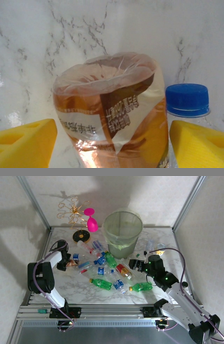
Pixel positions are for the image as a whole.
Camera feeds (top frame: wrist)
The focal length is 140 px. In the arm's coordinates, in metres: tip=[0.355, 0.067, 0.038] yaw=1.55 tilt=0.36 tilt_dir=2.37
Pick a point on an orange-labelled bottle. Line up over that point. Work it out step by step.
Orange-labelled bottle: pixel (112, 115)
Spot straight below the gripper: (113, 126)
Error right in the image ≈ -0.010 m
Error up in the image ≈ 0.027 m
Image right, in the arm's axes = (cos(yaw), sin(yaw)) = (cos(1.55), sin(1.55)) = (0.021, 1.000)
Image up, in the arm's axes = (-sin(yaw), cos(yaw)) = (-1.000, 0.021)
Move = error right * image right + error up * image up = -0.010 * (0.021, 1.000) + 0.027 * (-1.000, 0.021) = (-0.027, -0.009) m
New position = tip + move = (0.355, 0.067) + (-0.027, -0.009) = (0.328, 0.058) m
Length of the move = sqrt((-0.027)^2 + (-0.009)^2) = 0.028 m
Lined up already (within 0.02 m)? 0.028 >= 0.02, so no
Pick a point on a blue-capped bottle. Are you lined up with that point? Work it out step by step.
Blue-capped bottle: pixel (187, 99)
Spot straight below the gripper: (113, 126)
Error right in the image ≈ 0.052 m
Error up in the image ≈ 0.017 m
Image right, in the arm's axes = (cos(yaw), sin(yaw)) = (cos(1.55), sin(1.55)) = (0.021, 1.000)
Image up, in the arm's axes = (-sin(yaw), cos(yaw)) = (-1.000, 0.021)
Move = error right * image right + error up * image up = 0.052 * (0.021, 1.000) + 0.017 * (-1.000, 0.021) = (-0.016, 0.052) m
New position = tip + move = (0.355, 0.067) + (-0.016, 0.052) = (0.339, 0.119) m
Length of the move = sqrt((-0.016)^2 + 0.052^2) = 0.054 m
Lined up (within 0.02 m)? 0.054 >= 0.02, so no
